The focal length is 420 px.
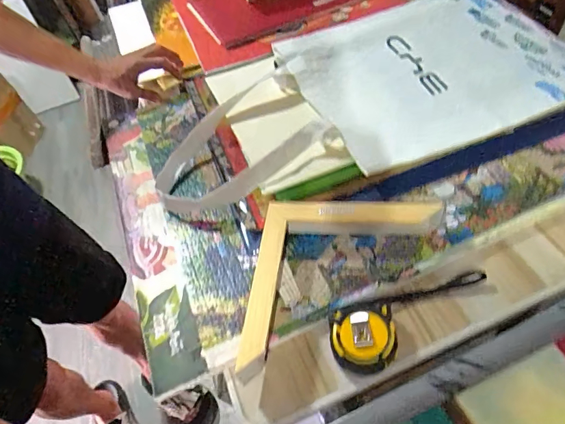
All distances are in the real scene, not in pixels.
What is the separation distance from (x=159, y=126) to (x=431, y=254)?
1.595 ft

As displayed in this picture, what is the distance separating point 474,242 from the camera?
472 millimetres

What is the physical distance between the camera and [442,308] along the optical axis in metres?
0.44

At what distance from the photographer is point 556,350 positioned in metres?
0.42

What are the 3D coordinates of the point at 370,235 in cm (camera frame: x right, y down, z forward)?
(10.6, 2.9, 49.8)

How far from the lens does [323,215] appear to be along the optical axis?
475 mm

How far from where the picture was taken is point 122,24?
109.3 centimetres

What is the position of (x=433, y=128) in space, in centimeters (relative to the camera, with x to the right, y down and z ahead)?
(22.0, -12.2, 59.9)

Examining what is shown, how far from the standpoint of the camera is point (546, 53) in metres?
0.64

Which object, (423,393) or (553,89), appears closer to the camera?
(423,393)

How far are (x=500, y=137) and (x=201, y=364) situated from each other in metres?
0.48

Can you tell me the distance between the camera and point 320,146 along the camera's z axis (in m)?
0.57

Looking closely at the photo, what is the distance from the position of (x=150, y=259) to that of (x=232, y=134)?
0.22 m

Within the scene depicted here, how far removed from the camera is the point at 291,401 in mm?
407

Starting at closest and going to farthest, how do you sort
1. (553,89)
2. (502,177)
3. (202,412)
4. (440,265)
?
(440,265) → (502,177) → (553,89) → (202,412)

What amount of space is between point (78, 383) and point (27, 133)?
161.0 cm

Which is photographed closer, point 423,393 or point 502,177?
point 423,393

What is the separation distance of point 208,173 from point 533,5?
1.24 meters

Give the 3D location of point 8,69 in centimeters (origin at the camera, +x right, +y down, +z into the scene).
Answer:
(-121.9, -63.4, 197.5)

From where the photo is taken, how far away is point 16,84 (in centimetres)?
201.4

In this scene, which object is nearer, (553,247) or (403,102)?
(553,247)

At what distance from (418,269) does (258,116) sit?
0.35m

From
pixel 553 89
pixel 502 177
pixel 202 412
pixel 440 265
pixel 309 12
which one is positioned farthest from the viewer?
pixel 202 412
